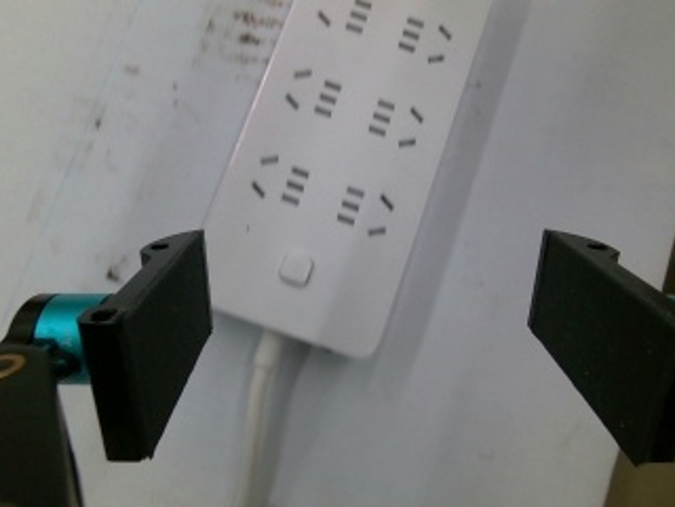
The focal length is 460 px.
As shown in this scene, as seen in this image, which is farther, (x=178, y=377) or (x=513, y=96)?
(x=513, y=96)

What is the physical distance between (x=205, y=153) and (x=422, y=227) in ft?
0.373

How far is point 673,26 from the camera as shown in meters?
0.247

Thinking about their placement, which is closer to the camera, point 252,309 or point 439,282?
point 252,309

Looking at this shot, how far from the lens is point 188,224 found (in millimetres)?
222

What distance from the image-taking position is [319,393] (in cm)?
21.6

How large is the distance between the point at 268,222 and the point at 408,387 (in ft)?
0.335

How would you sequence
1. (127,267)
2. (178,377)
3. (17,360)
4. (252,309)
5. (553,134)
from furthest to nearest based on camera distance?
(553,134)
(127,267)
(252,309)
(178,377)
(17,360)

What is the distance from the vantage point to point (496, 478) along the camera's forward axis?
0.217 m

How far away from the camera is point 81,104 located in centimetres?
22.5

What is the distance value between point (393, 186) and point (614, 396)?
13.3 centimetres

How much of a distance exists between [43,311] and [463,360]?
186 millimetres

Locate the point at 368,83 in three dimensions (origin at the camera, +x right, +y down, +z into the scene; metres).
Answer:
(0.014, -0.076, 0.204)

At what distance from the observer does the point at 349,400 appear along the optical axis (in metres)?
0.217

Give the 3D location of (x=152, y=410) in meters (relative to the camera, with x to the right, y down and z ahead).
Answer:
(-0.032, 0.027, 0.077)

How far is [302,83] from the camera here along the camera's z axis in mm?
203

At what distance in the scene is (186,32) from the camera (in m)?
0.232
